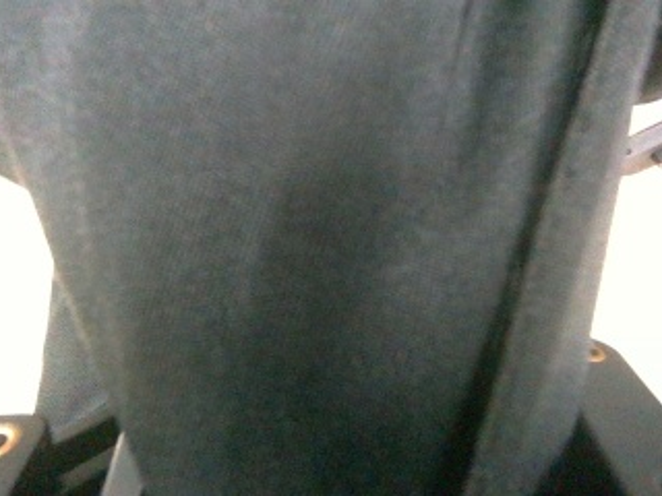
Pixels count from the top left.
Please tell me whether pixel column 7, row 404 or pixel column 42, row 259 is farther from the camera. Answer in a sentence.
The more distant is pixel column 42, row 259.
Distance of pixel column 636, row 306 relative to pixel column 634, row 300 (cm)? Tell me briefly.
Roughly 0.3 cm.
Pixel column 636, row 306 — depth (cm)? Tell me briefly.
18.7 cm.
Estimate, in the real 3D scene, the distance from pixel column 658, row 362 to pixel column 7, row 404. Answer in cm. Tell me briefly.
Approximately 24.5 cm.
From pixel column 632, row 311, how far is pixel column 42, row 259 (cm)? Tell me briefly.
Looks like 24.2 cm.
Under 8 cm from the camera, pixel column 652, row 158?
no
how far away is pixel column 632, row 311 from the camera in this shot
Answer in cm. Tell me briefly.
Close to 18.6 cm.
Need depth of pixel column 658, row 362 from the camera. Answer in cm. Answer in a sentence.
I'd say 17.8 cm.
